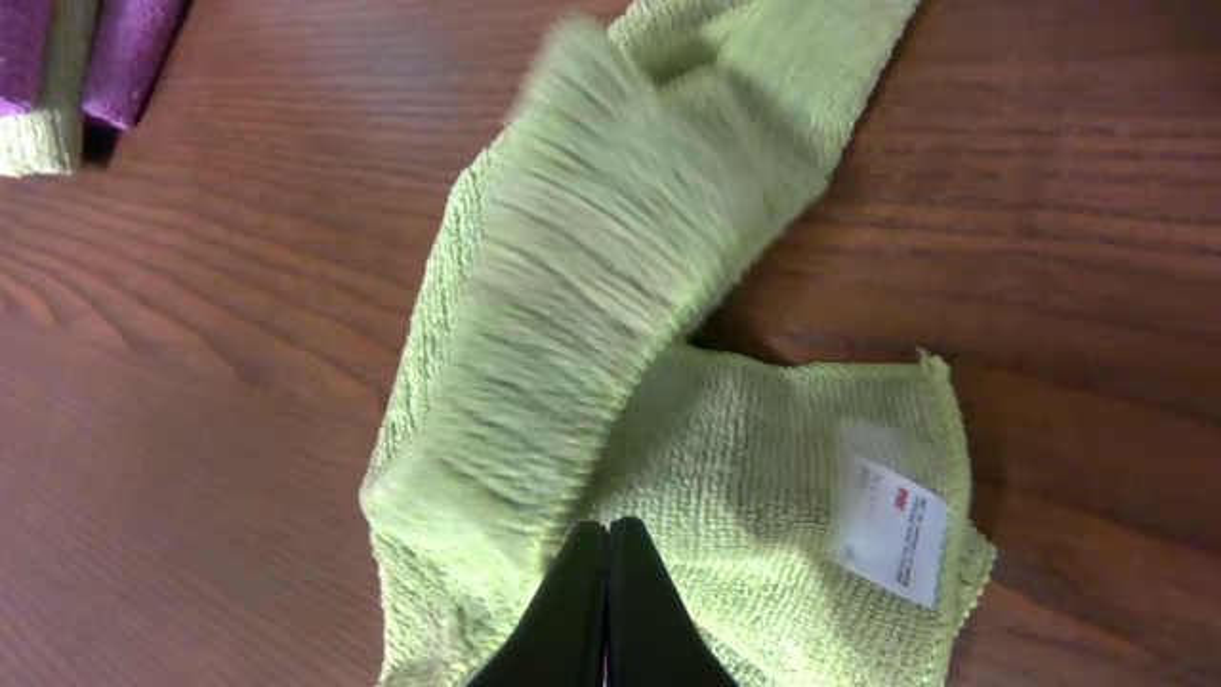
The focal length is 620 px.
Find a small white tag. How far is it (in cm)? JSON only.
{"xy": [891, 516], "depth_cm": 11.8}
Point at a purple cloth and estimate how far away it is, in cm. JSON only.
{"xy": [138, 27], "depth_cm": 30.8}
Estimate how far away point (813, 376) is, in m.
0.14
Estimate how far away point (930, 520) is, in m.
0.12
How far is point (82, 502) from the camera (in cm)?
27.6
